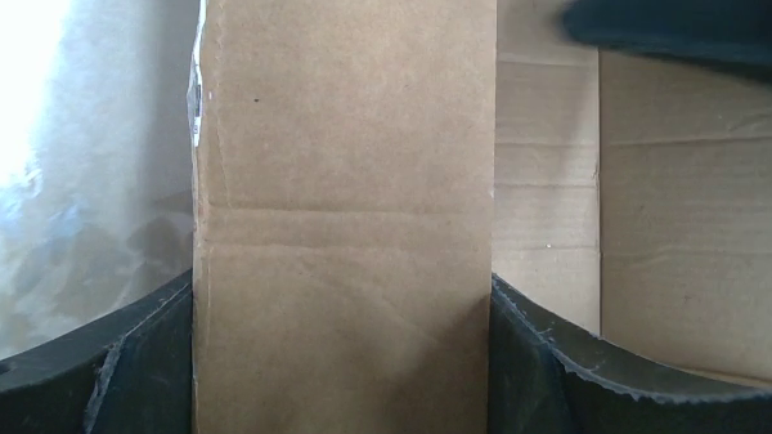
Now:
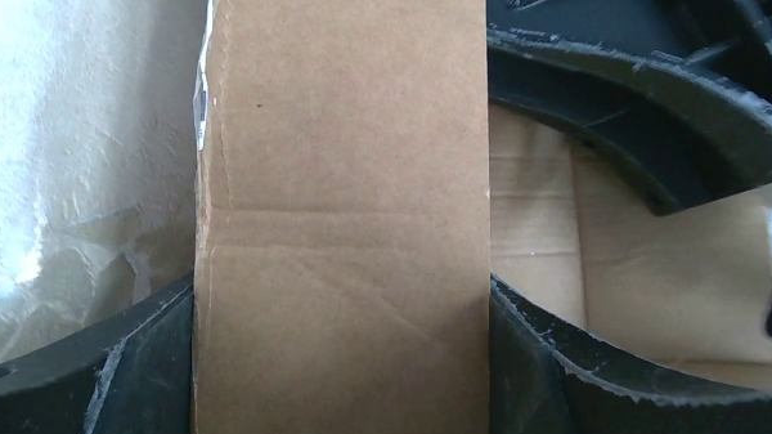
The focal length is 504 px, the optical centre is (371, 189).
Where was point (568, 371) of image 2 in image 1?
on the gripper
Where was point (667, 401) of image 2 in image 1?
on the gripper
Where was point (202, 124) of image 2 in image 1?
moved
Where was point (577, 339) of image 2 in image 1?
on the gripper
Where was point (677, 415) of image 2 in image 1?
on the gripper
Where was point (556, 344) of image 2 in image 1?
on the gripper
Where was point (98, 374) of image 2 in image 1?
on the gripper
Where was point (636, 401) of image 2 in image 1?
on the gripper
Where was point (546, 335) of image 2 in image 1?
on the gripper
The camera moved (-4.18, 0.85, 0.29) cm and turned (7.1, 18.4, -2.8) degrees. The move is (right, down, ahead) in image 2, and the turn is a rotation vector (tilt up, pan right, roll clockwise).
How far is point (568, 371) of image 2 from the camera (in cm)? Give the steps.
Match in image 1: it moves with the camera, so can't triangulate
Depth ≈ 7.2 cm
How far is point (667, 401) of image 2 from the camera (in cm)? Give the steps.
Match in image 1: it moves with the camera, so can't triangulate
Depth ≈ 4.8 cm
